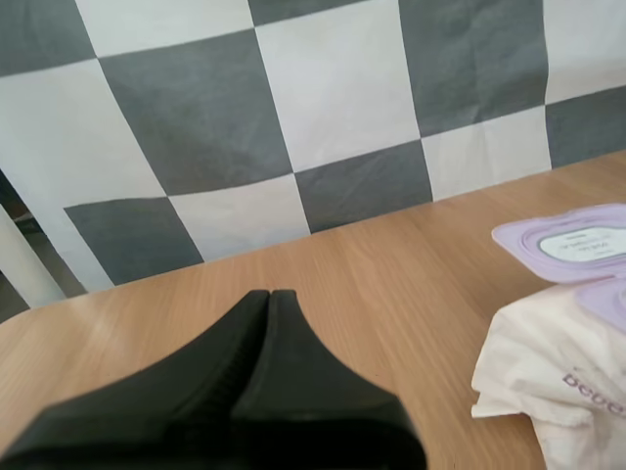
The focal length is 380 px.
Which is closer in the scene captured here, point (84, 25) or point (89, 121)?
point (84, 25)

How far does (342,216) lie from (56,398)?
0.329 metres

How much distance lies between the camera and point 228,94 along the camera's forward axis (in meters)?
0.404

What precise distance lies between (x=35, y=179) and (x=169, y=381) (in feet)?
1.589

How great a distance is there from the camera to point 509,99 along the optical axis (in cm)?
44.2

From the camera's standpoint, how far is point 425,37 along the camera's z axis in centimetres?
41.5

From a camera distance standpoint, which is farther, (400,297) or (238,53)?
(238,53)

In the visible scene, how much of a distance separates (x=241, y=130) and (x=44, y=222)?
27.6 centimetres

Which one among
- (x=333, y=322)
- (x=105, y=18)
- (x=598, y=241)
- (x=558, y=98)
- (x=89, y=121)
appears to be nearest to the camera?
(x=598, y=241)

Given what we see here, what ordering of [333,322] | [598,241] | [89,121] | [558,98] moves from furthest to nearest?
[558,98], [89,121], [333,322], [598,241]

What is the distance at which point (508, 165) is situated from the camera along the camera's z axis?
46.4 cm

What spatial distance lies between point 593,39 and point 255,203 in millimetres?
421

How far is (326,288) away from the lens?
0.367 m

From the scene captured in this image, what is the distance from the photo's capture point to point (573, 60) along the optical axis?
42.8cm

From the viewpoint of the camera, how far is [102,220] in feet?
1.510

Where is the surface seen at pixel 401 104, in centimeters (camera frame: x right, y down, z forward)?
(9.3, -14.8, 43.4)

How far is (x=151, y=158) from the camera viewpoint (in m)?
0.423

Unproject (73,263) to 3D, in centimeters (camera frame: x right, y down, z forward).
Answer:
(-32.0, 4.0, 49.0)

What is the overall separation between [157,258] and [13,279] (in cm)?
17.8

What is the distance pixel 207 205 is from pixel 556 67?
17.01 inches

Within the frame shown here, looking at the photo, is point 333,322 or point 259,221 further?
point 259,221

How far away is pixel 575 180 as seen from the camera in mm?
435

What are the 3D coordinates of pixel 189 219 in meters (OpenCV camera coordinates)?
(-0.157, -0.016, 0.457)
